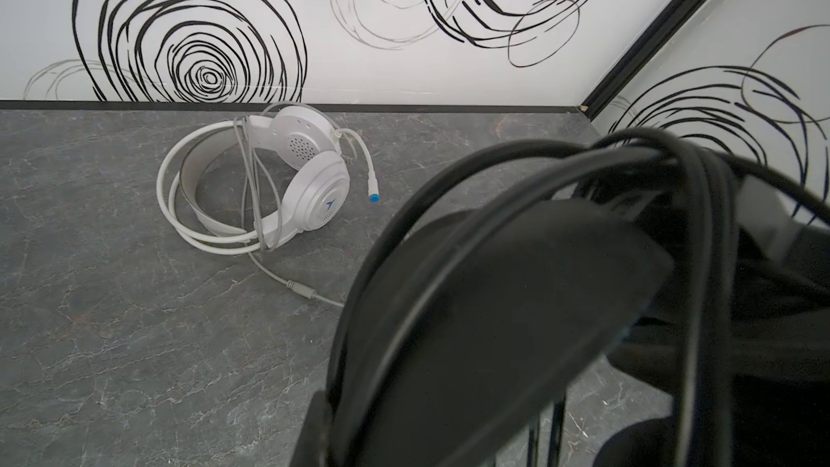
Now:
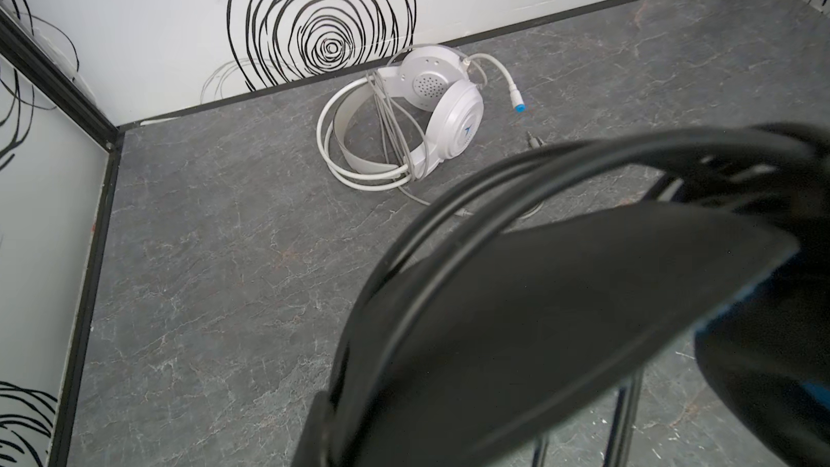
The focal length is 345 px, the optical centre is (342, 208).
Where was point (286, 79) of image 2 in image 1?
[149, 97]
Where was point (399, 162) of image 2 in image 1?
[250, 226]
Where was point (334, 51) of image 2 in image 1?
[212, 82]
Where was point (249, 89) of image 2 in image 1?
[97, 98]
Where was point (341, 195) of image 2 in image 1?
[177, 251]
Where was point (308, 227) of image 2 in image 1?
[121, 287]
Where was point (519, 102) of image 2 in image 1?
[374, 191]
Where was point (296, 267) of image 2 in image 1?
[87, 342]
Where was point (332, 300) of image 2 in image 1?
[125, 394]
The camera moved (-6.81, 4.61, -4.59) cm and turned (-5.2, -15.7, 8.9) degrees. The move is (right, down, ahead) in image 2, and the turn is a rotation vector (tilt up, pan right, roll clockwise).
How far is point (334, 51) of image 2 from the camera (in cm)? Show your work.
In image 1: (212, 82)
Lens distortion: small, but non-square pixels can throw off triangulation
Estimated depth ~ 61.0 cm
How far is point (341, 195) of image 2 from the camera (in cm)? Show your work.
In image 1: (177, 251)
Lens distortion: small
With the camera's turn undone = (177, 251) rotated by (5.2, 15.7, -8.9) degrees = (288, 233)
Disparity in x = 288 - 341 = -53 px
Pixels from centre = 288 - 342 = -54 px
Depth = (focal length * move right - pixels from centre * move ahead) / disparity = (345 * (-6.81) - (-54) * (-4.59)) / (-53) = (-2349.45 - 247.86) / (-53) = -2597.31 / (-53) = 49.0 cm
